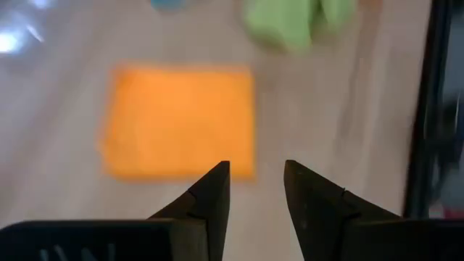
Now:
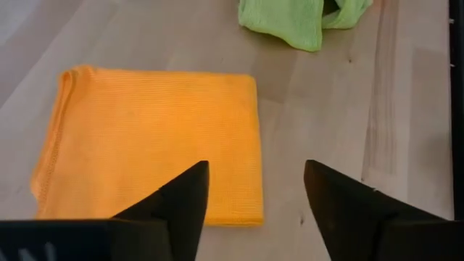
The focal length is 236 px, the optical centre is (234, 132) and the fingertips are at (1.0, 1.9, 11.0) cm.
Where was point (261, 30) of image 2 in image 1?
[260, 33]
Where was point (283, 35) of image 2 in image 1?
[277, 37]
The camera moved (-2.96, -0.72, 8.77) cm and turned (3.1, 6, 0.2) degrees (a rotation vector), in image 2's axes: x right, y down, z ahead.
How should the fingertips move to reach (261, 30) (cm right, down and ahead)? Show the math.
Match in image 1: (260, 33)
Lens distortion: small
Without the rotation = (260, 33) rotated by (-3.1, -6, -0.2) degrees = (235, 48)
Shift in x = 235 - 261 = -26 px
Pixels from centre = 235 - 234 = 1 px
Depth = (focal length * move right - pixels from centre * move ahead) / shift = (236 * (-2.96) - 1 * 8.77) / (-26) = (-698.56 - 8.77) / (-26) = -707.33 / (-26) = 27.2 cm
Right of the camera: about 3.2 cm
Down from the camera: about -11.9 cm
Offset = (right, down, depth) - fingertips = (3.2, -11.9, 27.2) - (1.0, 1.9, 11.0) = (2.2, -13.8, 16.2) cm
Between the fingers? no
